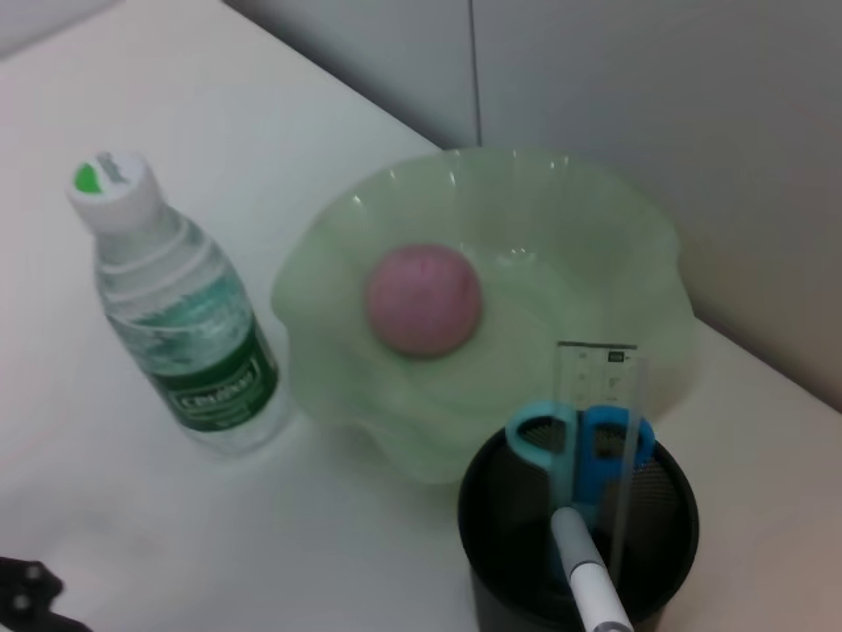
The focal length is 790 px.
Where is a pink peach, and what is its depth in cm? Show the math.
Location: (424, 300)
Edge pixels: (365, 301), (482, 301)
Size in pixels = 482 - 365 = 117 px
Actual size ≈ 6.4 cm
Depth = focal length * actual size / size in pixels = 790 * 6.4 / 117 = 43.2 cm
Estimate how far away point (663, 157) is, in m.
0.403
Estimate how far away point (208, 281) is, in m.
0.334
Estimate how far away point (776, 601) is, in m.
0.351
